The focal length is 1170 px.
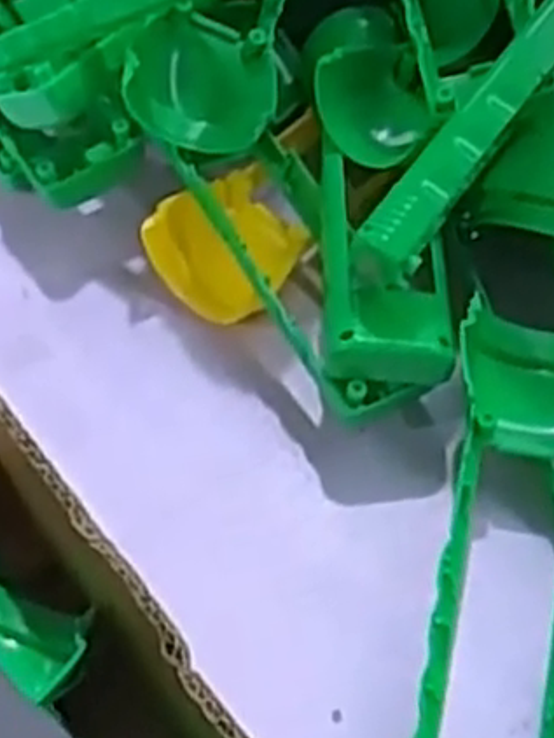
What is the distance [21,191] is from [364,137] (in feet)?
0.471

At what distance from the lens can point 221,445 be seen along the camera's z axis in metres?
0.404

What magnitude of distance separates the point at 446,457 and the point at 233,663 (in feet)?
0.321

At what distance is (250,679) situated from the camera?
356mm

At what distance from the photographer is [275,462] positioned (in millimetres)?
397

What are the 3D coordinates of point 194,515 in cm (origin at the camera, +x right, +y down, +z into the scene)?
(-2.7, 4.8, 39.1)

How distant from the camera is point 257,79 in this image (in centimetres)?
41.6

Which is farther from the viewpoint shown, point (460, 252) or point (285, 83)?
point (285, 83)

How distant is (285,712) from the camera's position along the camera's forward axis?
1.145 feet

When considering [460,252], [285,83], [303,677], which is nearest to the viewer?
[303,677]

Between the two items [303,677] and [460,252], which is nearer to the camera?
[303,677]

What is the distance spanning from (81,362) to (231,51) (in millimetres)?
124

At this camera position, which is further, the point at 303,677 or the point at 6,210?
the point at 6,210

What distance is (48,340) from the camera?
1.413ft

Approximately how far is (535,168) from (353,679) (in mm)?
175

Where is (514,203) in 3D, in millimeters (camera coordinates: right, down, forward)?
(80, -55, 387)

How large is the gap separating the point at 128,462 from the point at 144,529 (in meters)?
0.026

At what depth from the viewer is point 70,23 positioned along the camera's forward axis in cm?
40.6

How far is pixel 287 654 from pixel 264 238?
6.36 inches

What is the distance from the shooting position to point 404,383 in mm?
370

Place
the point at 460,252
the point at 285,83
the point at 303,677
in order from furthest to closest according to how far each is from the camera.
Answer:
the point at 285,83, the point at 460,252, the point at 303,677

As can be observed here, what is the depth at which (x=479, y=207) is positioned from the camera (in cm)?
39.1

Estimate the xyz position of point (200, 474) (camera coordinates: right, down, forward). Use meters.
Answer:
(-0.026, 0.036, 0.399)
